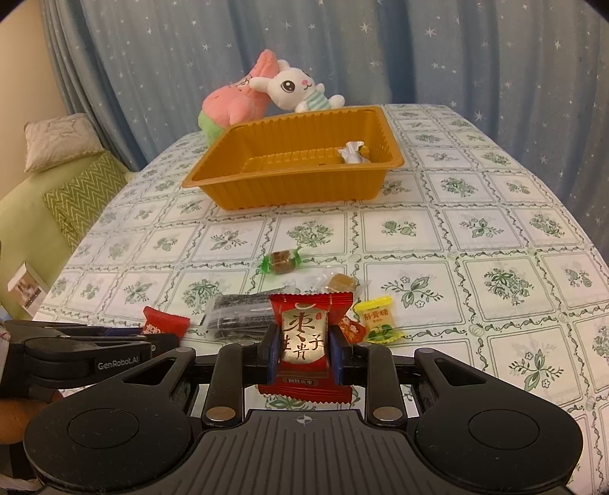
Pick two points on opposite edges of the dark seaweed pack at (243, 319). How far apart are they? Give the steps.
Real span ≈ 3.7 cm
Edges: (240, 294), (245, 336)
Apparent span = √((245 − 240)² + (336 − 294)²) = 42 px
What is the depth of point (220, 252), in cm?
32.6
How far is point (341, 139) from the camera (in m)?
0.452
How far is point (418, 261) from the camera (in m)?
0.262
